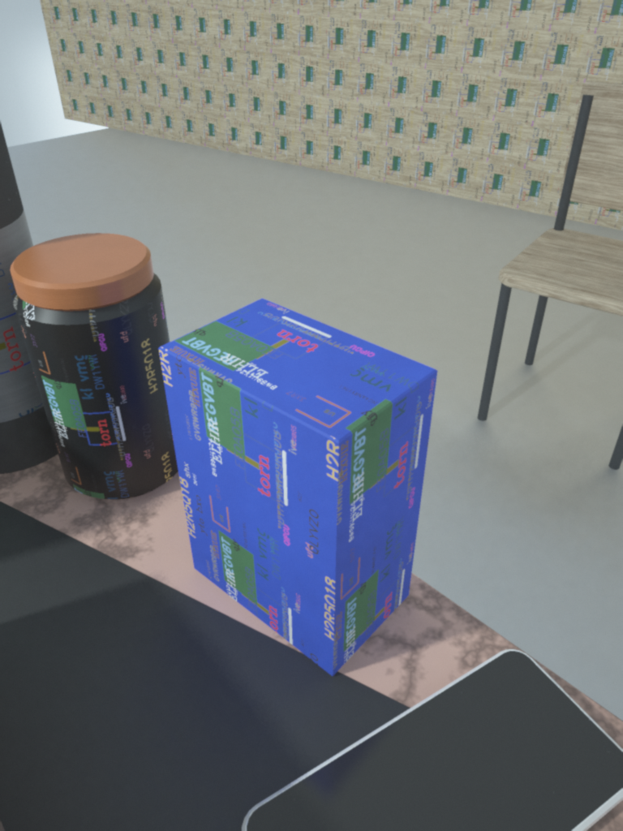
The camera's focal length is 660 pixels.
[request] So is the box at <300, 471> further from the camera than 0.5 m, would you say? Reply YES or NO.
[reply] NO
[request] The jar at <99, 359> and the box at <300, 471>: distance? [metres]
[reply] 0.15 m
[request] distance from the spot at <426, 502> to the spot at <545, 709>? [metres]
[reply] 1.39 m
